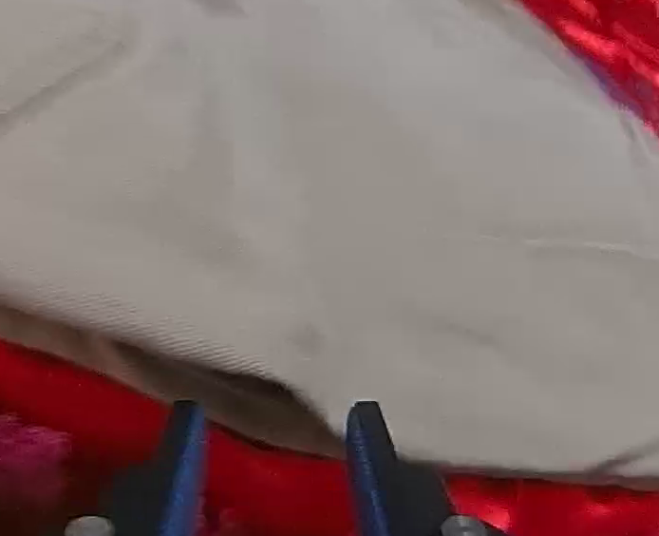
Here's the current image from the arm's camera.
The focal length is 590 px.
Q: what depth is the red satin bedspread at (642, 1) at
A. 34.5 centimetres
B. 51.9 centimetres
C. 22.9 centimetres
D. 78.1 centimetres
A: B.
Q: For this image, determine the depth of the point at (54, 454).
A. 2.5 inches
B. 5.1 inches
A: B.
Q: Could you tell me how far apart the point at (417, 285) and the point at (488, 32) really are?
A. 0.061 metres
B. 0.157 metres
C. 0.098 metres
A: B.
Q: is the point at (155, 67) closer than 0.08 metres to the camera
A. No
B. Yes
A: A.
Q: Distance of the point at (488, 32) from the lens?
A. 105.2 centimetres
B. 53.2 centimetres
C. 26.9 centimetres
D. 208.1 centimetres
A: C.
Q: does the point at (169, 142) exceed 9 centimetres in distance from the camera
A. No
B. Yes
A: B.
